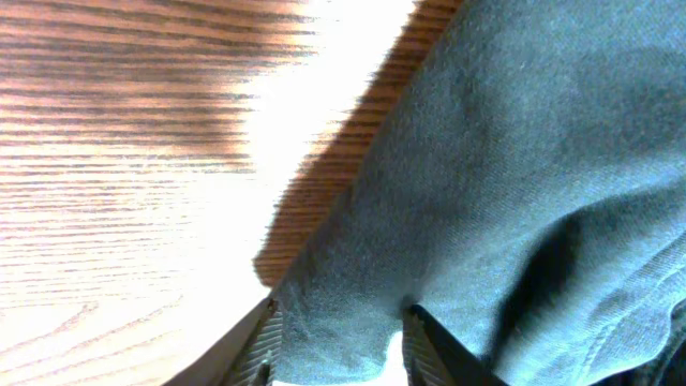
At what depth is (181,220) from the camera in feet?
0.380

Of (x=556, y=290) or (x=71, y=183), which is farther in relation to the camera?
(x=556, y=290)

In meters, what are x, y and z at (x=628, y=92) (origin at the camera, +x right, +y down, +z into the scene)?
(0.079, -0.028, 0.096)

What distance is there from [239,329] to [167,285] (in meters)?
0.073

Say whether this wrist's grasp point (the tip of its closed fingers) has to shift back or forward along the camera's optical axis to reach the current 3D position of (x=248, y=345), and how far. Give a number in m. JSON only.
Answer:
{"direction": "back", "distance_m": 0.027}

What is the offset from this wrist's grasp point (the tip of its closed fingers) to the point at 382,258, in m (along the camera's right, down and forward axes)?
(0.013, -0.013, 0.017)

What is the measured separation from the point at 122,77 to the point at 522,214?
0.388ft

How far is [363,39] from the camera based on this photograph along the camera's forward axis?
0.094 m

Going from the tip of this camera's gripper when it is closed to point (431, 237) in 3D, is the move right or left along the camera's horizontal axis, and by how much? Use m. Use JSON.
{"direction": "right", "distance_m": 0.028}

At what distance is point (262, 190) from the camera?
0.377 ft

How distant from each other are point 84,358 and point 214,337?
0.054 m

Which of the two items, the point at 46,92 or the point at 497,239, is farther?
the point at 497,239

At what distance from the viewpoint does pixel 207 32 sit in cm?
8.7

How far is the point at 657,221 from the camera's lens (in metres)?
0.110

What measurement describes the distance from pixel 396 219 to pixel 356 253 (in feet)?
0.055

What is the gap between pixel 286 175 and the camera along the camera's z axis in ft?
0.371

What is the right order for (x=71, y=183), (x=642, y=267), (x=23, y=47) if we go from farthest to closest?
(x=642, y=267) → (x=71, y=183) → (x=23, y=47)

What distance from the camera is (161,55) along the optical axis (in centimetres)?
8.8

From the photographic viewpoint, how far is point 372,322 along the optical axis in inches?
4.75

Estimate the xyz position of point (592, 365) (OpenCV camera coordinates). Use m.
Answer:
(0.114, 0.078, 0.158)

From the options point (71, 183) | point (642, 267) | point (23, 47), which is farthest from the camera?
point (642, 267)

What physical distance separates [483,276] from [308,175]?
7.2cm

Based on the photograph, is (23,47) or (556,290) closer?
(23,47)

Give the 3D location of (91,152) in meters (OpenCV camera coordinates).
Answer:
(-0.072, -0.012, 0.098)

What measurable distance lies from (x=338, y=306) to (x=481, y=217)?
2.14 inches

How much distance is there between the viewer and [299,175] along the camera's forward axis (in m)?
0.114

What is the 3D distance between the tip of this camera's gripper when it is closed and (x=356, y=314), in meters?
0.025
